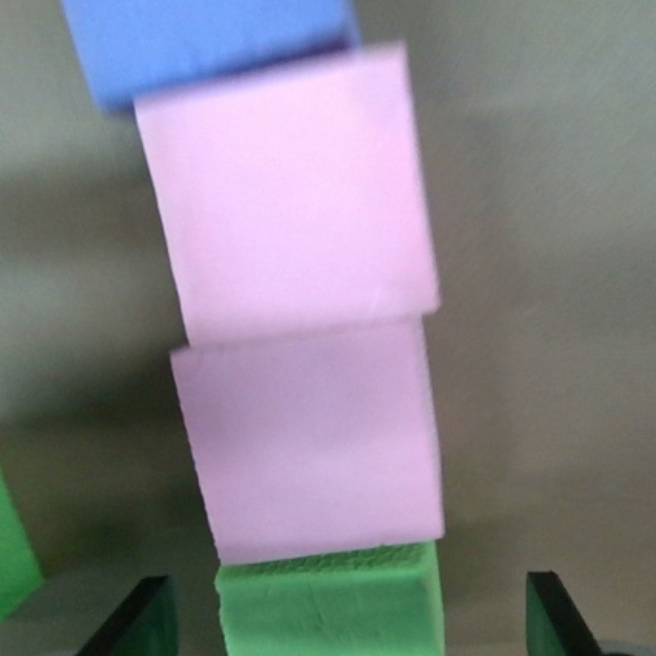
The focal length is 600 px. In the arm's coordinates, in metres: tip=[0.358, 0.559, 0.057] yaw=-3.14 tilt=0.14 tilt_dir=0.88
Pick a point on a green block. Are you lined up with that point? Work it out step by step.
Green block: at (336, 647)
Going straight down, the gripper lands at: (354, 581)
Error right in the image ≈ -0.005 m
Error up in the image ≈ -0.018 m
Image right, in the arm's axes = (cos(yaw), sin(yaw)) = (cos(-3.14), sin(-3.14)) = (-1.000, -0.002)
Image up, in the arm's axes = (-sin(yaw), cos(yaw)) = (0.002, -1.000)
Move = error right · image right + error up · image up = -0.005 · (-1.000, -0.002) + (-0.018) · (0.002, -1.000) = (0.005, 0.018) m
Goal = tip + move = (0.358, 0.559) + (0.005, 0.018) = (0.363, 0.577) m
Length of the move = √(0.005² + 0.018²) = 0.019 m
Lined up (within 0.02 m)? 0.019 < 0.02, so yes
